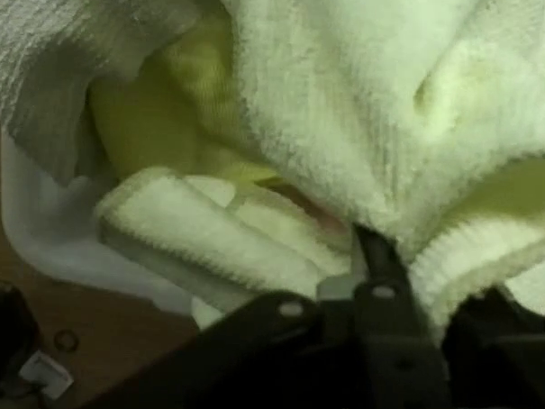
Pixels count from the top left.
The picture puts the spot at (467,83) at a depth of 153 mm.
In this image, the depth of the pale cloth near (395,27) is roughly 156 mm.
In this image, the depth of the spot at (528,141) is roughly 141 mm.
The range from the camera to the spot at (413,403) is 91 mm.
Weighing the spot at (11,225) against the spot at (513,186) for camera distance, the nearer is the spot at (513,186).
